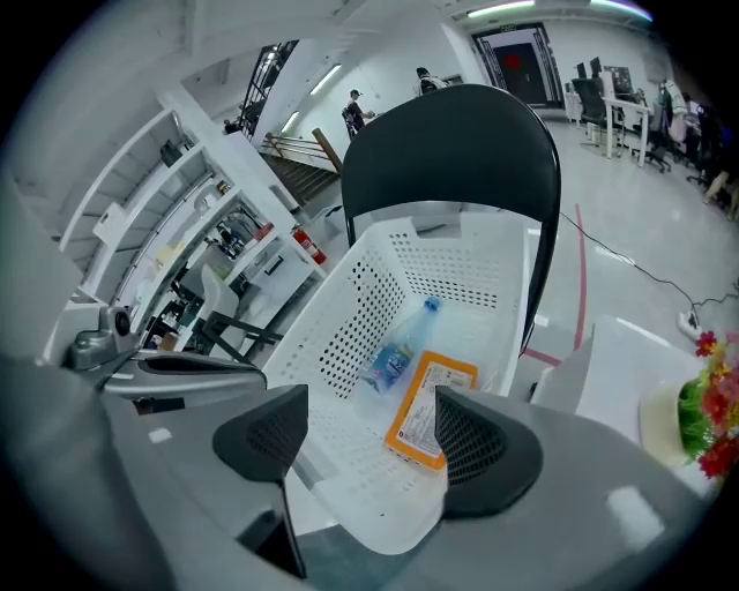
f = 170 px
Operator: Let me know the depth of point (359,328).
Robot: The distance from the camera to point (359,328) is 33.4cm.
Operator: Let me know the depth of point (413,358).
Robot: The distance from the camera to point (413,358) is 32.0cm.
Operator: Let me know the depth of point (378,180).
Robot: The distance from the camera to point (378,180) is 31.3cm.
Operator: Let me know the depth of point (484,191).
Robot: The distance from the camera to point (484,191) is 19.3cm.
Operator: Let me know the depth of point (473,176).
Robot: The distance from the camera to point (473,176) is 19.2cm.
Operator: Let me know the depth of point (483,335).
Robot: The distance from the camera to point (483,335) is 30.0cm.
